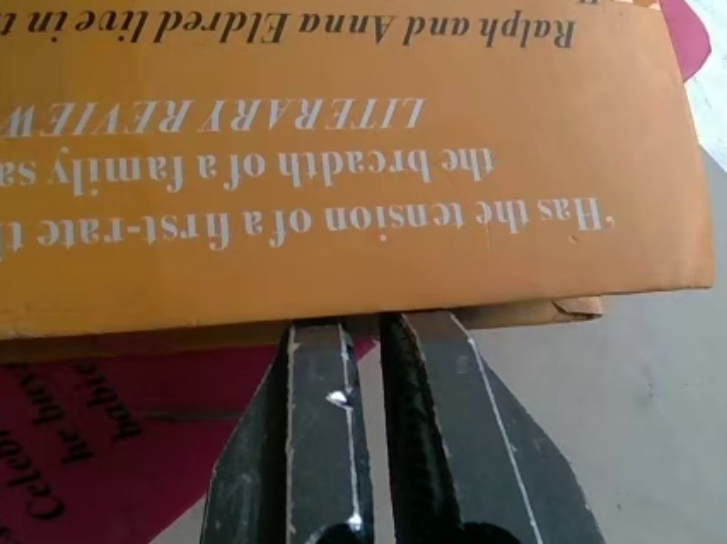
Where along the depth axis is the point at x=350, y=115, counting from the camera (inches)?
~3.8 inches

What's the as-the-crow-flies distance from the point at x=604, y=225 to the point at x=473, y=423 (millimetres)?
~46 millimetres

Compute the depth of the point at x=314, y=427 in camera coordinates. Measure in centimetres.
~6.8 centimetres

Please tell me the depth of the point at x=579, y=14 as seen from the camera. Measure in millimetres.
~111 millimetres

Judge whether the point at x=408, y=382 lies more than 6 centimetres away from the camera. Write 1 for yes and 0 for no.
1

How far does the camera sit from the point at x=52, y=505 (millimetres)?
~101 millimetres

